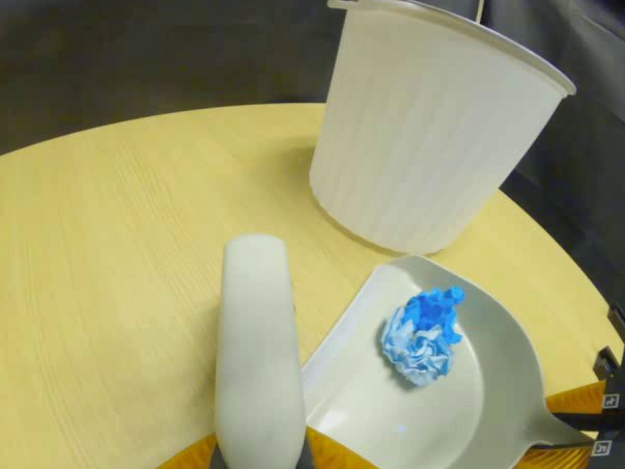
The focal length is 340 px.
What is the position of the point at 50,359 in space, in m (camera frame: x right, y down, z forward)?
(-0.204, 0.105, 0.178)

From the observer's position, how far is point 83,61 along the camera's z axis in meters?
0.29

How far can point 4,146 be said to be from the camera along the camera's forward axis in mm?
290

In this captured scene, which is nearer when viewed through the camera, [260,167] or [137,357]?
[137,357]

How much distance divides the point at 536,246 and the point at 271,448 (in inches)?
23.46

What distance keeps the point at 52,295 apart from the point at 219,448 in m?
0.23

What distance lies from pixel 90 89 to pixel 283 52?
1.013ft

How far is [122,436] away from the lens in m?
0.16

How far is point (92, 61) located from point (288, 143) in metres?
0.32

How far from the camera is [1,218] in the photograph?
0.832 feet

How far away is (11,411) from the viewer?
132 millimetres

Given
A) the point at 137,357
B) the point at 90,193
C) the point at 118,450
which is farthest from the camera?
the point at 90,193

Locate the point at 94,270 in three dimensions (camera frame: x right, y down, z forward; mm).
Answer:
(-199, 31, 252)

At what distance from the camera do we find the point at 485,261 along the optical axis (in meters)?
0.41

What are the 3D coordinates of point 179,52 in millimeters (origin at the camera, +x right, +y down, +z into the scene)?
(-169, -308, 377)

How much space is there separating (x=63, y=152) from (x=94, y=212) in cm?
15.6

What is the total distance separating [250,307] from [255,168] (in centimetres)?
32.0

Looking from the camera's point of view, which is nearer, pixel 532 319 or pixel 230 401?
pixel 230 401

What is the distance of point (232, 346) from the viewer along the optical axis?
0.12m

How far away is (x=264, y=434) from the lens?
9.8 centimetres

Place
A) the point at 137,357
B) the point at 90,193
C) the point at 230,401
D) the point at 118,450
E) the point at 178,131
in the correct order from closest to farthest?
the point at 230,401
the point at 118,450
the point at 137,357
the point at 90,193
the point at 178,131

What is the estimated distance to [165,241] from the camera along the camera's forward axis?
30.0cm

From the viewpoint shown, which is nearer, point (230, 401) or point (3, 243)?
point (230, 401)
